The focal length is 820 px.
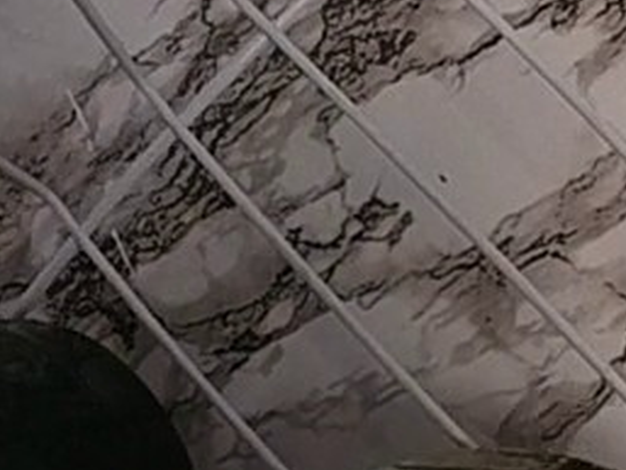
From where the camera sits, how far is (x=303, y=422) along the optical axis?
0.183 meters

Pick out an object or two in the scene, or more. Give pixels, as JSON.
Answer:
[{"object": "rack wires", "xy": [524, 291]}]

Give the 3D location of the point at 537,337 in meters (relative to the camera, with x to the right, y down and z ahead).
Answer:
(0.048, 0.022, 0.170)

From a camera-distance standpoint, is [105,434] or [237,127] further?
[237,127]

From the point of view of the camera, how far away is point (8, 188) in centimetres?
21.4

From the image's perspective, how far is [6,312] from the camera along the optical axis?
8.29 inches

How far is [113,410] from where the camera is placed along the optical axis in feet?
0.491

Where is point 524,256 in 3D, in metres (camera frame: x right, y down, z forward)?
(0.045, 0.004, 0.172)

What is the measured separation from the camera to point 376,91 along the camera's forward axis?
0.186 m

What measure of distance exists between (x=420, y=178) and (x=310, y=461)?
2.67 inches

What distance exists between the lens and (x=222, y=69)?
0.650ft

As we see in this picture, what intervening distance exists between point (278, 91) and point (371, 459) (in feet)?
0.286

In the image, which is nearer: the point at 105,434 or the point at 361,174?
the point at 105,434

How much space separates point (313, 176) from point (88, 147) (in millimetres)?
62

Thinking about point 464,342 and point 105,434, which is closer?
point 105,434

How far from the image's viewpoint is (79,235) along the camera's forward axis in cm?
20.6

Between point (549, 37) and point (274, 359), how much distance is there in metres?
0.095

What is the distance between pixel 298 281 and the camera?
0.187m
